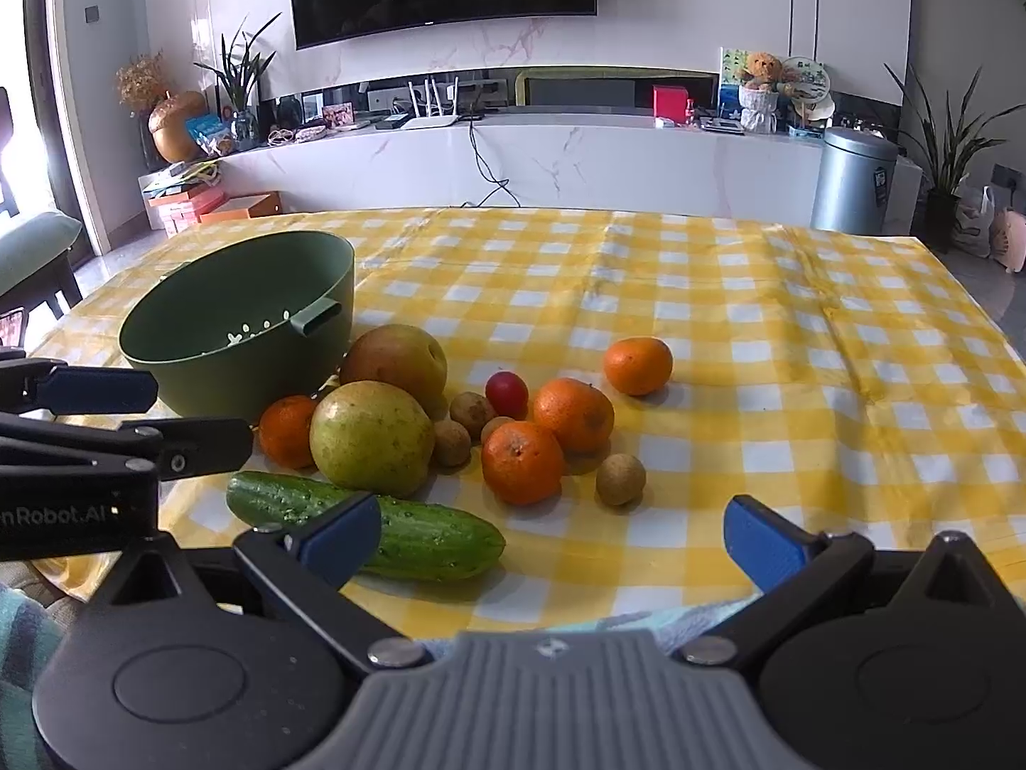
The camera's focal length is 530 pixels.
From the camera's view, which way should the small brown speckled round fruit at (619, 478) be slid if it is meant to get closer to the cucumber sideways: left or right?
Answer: left
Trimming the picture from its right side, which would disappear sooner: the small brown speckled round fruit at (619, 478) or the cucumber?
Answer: the small brown speckled round fruit
